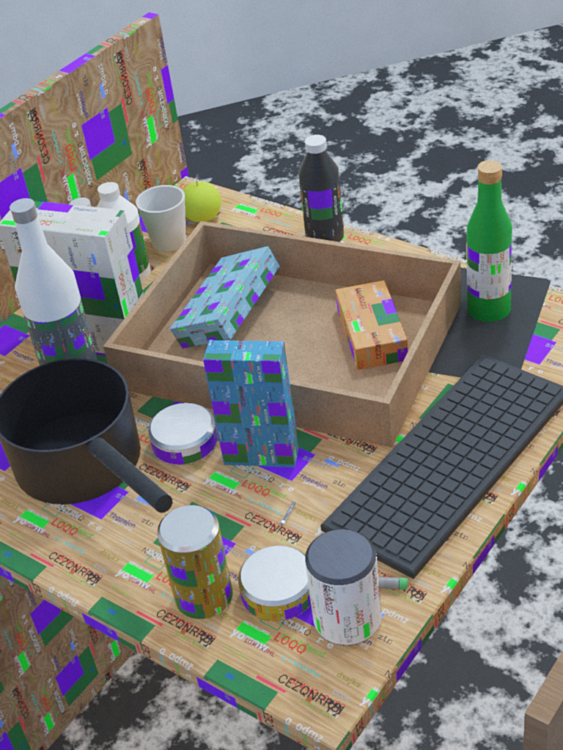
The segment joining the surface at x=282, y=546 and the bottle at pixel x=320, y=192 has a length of 0.63 meters.
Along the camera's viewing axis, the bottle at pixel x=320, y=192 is 1.78 meters out.
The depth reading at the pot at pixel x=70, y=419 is 1.60 meters.
